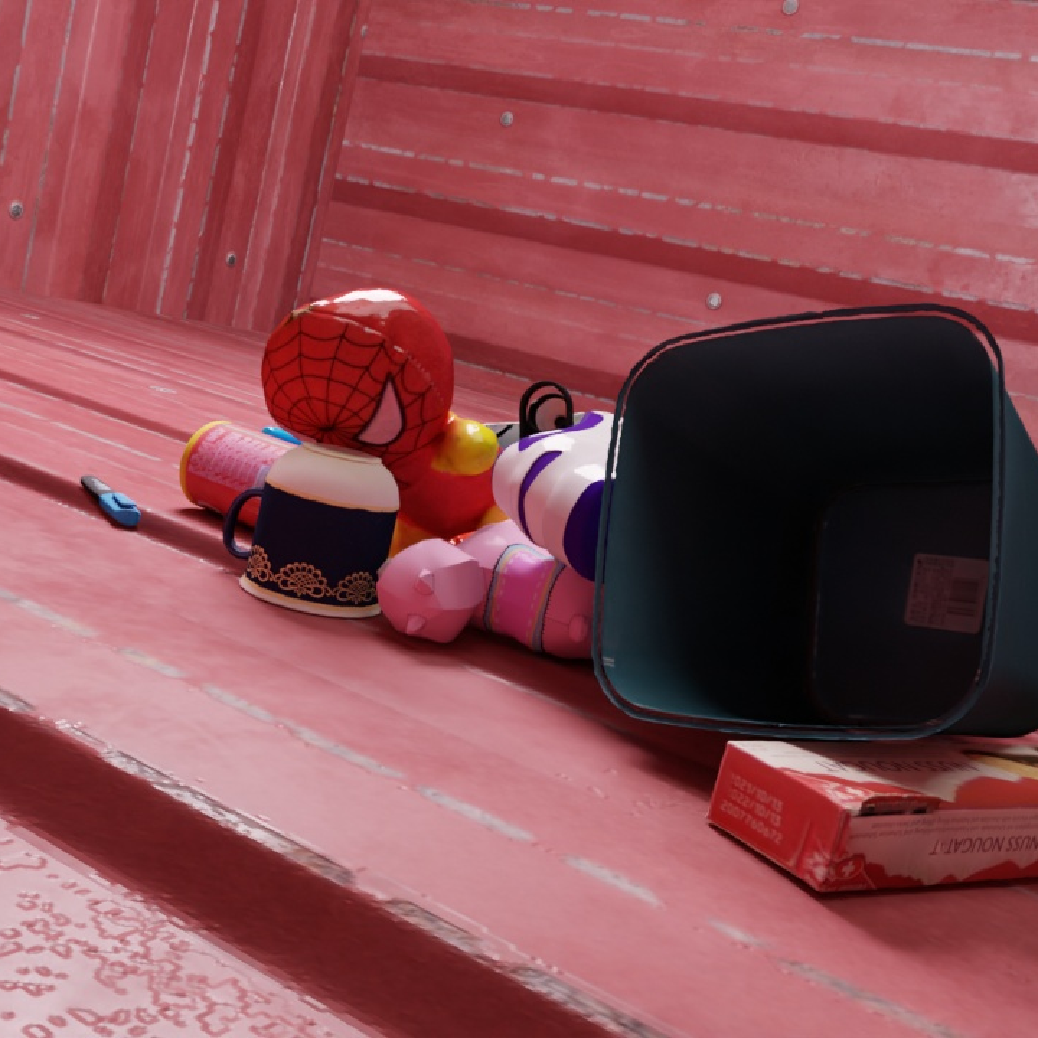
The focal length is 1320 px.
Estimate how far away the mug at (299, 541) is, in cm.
79.4
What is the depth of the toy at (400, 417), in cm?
85.3
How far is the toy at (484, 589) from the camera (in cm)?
78.2
